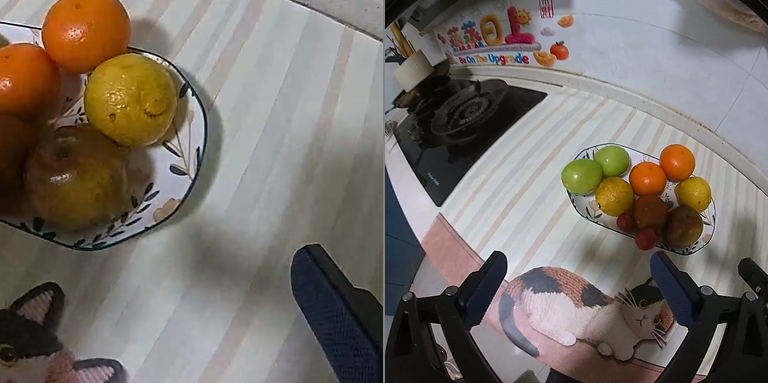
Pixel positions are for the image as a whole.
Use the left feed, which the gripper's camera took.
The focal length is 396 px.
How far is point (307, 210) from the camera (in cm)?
26.4
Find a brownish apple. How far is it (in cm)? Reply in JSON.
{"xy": [76, 180], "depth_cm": 22.1}
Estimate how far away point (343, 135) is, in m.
0.288
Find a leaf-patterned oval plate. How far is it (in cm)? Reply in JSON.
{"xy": [191, 144], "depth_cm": 26.8}
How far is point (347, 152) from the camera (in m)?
0.281
